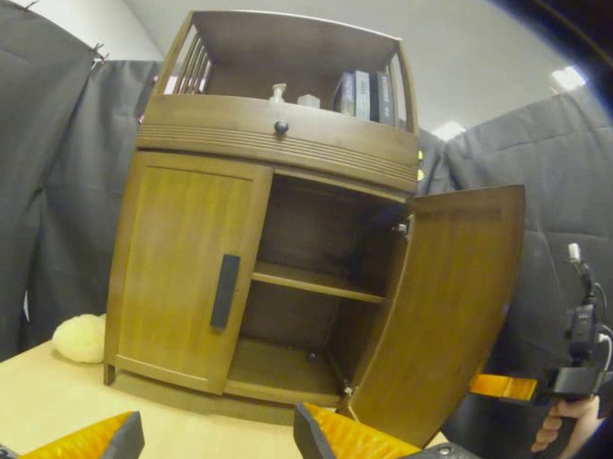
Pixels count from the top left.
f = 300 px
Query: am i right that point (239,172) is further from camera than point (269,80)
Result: No.
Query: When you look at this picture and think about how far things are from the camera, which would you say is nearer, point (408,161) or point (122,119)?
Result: point (408,161)
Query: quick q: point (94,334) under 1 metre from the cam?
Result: Yes.
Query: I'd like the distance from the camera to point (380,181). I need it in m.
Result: 0.569 metres or so.
